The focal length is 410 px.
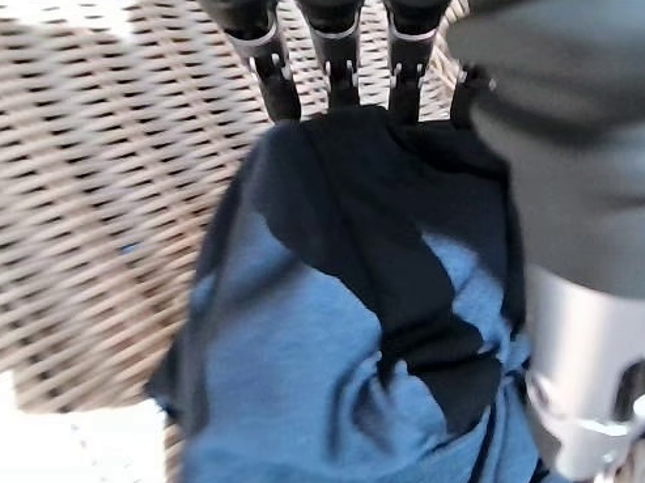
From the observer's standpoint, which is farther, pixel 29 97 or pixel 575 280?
pixel 29 97

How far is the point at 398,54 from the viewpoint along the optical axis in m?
0.13

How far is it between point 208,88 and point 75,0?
61mm

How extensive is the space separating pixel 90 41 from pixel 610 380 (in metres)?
0.21

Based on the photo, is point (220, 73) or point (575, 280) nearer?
point (575, 280)

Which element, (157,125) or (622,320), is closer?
(622,320)

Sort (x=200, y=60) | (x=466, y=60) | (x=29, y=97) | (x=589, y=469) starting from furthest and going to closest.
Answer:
1. (x=200, y=60)
2. (x=29, y=97)
3. (x=589, y=469)
4. (x=466, y=60)

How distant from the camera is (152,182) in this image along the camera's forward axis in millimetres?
175

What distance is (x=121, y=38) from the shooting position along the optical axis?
18.4cm

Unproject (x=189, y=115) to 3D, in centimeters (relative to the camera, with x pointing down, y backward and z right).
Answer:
(-5.6, -18.8, -5.9)

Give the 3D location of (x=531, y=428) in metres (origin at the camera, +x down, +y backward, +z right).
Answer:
(0.042, -0.089, 0.047)

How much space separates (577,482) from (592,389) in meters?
0.08

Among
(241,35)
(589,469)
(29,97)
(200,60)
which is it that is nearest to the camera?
(589,469)

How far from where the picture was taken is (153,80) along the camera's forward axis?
7.30 inches

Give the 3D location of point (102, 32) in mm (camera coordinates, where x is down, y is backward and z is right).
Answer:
(-89, -182, -93)

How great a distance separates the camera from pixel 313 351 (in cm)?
9.4

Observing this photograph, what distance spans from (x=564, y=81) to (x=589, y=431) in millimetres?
68

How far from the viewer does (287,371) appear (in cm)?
9.3

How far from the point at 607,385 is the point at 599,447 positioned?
20 mm

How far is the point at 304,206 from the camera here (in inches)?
4.13

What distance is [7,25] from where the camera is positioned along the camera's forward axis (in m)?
0.17

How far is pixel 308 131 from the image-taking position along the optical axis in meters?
0.12

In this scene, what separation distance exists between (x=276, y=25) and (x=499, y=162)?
0.07 metres
